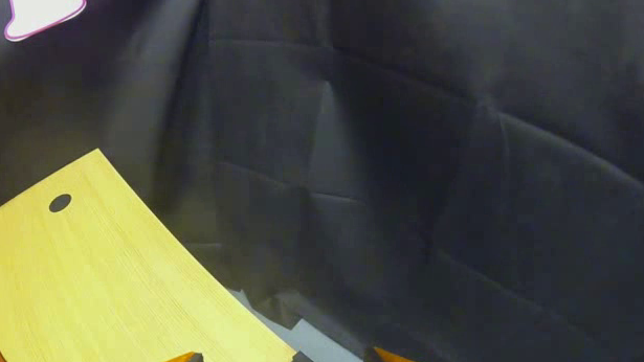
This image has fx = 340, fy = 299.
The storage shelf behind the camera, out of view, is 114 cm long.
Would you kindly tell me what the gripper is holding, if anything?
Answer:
The gripper doesn't appear to be holding anything.
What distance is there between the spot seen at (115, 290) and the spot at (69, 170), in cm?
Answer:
Close to 45.7 cm.
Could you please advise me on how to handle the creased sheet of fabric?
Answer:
Please pinch it gently and move it slowly so that it doesn't snag or tear.
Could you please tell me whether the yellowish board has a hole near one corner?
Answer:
Yes, it does.
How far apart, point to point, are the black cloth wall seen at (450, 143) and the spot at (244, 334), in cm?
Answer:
My estimate is 45.8 cm.
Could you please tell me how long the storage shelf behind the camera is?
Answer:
The storage shelf behind the camera is 114 cm long.
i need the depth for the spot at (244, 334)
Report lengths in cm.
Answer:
35.6 cm, roughly.
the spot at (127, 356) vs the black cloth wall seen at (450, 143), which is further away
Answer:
The black cloth wall seen at (450, 143) sits farther back.
